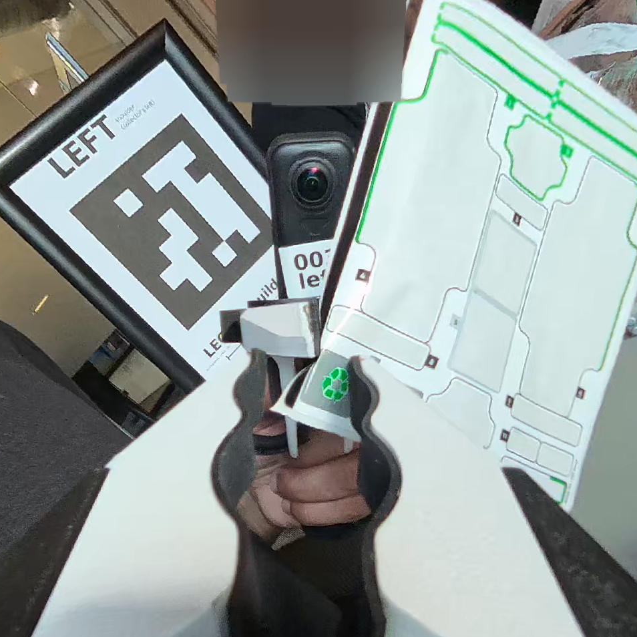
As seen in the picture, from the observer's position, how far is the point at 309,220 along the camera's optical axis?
0.294 meters

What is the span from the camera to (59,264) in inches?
19.91

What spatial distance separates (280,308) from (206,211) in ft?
1.369

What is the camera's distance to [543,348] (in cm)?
16.5

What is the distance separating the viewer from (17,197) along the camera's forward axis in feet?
1.628

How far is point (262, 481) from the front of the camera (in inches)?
11.57

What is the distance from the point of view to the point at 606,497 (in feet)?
0.834

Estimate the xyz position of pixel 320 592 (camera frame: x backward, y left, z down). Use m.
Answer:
(-0.339, 0.000, 0.189)

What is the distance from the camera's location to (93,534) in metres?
0.076

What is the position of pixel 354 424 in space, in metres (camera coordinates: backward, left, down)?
(-0.128, -0.008, 0.027)

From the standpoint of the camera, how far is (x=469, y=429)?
15.1cm

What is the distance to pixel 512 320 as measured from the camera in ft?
0.535

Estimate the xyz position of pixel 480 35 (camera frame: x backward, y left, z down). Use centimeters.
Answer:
(-17.1, -4.5, -7.7)
